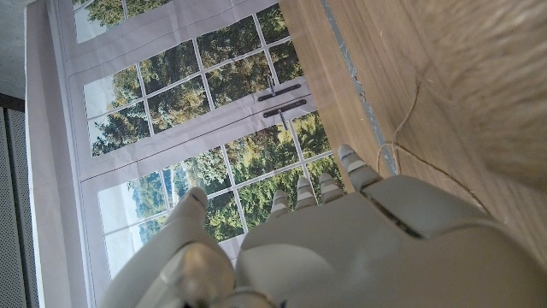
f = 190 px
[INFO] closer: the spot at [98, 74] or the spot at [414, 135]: spot at [414, 135]
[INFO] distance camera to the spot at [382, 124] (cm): 23.2
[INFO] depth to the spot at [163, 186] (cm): 54.9
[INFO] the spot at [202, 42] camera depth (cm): 59.1
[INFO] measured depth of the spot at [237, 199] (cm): 52.1
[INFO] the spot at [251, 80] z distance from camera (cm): 55.4
